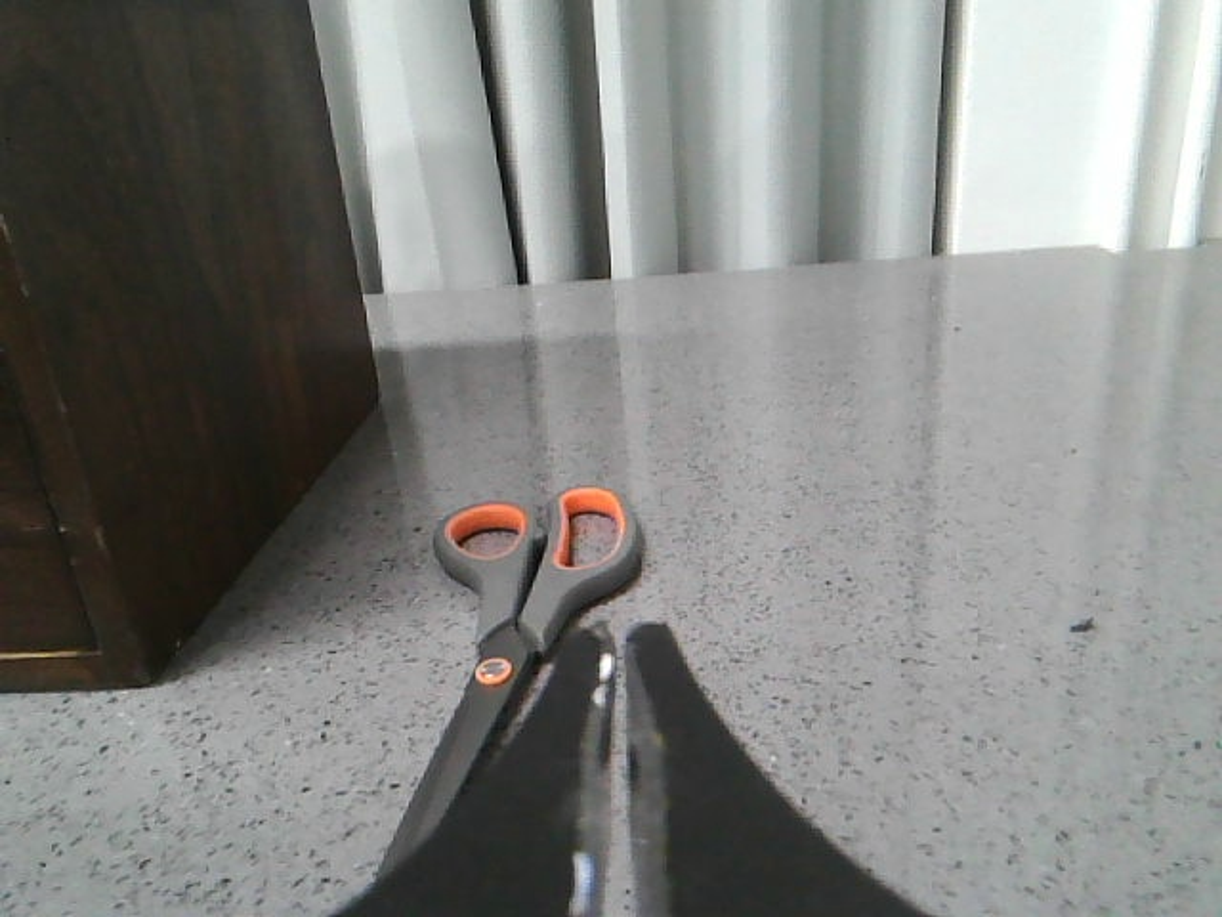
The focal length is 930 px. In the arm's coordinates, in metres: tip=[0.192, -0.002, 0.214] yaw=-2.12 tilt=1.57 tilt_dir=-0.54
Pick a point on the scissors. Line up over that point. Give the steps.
Scissors: pixel (531, 583)
Where the gripper would land: below the picture
Gap right in the picture ≈ -0.038 m
Gap up in the picture ≈ 0.191 m
Picture right, in the arm's axes = (cos(yaw), sin(yaw)) = (cos(-2.12), sin(-2.12)) = (-0.522, -0.853)
Picture up, in the arm's axes = (-sin(yaw), cos(yaw)) = (0.853, -0.522)
Move = gap right * picture right + gap up * picture up = -0.038 * (-0.522, -0.853) + 0.191 * (0.853, -0.522) = (0.183, -0.067) m
Target = tip + move = (0.192, -0.002) + (0.183, -0.067) = (0.375, -0.069) m
Distance to move = sqrt(0.183^2 + (-0.067)^2) = 0.195 m
Lined up before the move (within 0.02 m)? 0.195 >= 0.02, so no
